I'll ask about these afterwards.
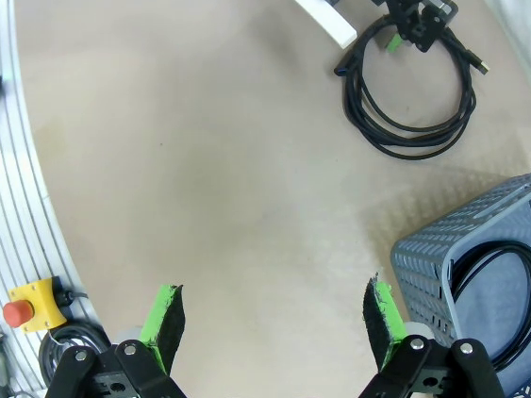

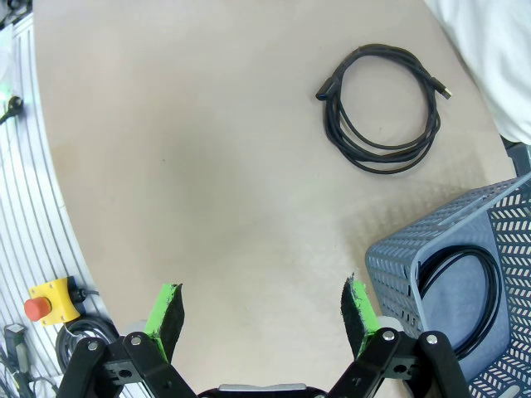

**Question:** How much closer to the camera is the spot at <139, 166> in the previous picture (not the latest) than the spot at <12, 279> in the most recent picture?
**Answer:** 11.4cm

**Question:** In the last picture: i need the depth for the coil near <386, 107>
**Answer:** 34.2cm

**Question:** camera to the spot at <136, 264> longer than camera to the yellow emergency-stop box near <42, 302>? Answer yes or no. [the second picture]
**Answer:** no

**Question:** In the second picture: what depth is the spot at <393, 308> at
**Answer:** 27.5cm

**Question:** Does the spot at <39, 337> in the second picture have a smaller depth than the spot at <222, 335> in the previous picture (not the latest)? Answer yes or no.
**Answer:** no

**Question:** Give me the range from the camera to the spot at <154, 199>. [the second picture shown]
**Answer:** 32.4cm

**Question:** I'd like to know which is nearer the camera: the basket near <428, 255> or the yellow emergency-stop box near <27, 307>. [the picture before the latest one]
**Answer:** the basket

